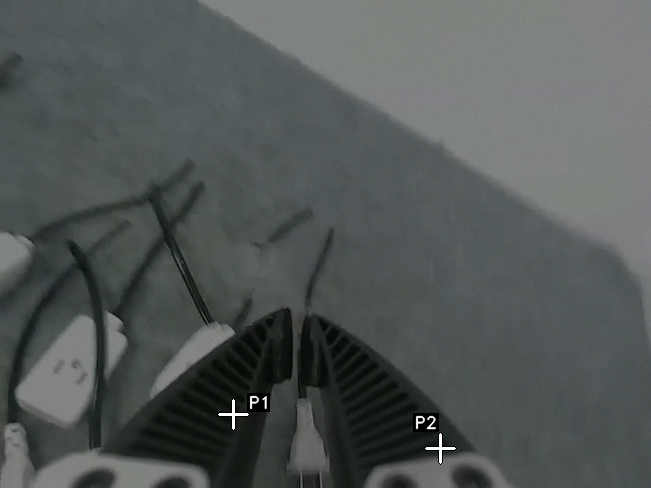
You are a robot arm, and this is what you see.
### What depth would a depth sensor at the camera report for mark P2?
approximately 8.1 centimeters

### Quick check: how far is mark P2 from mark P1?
approximately 3.9 centimeters

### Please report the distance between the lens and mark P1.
approximately 9.0 centimeters

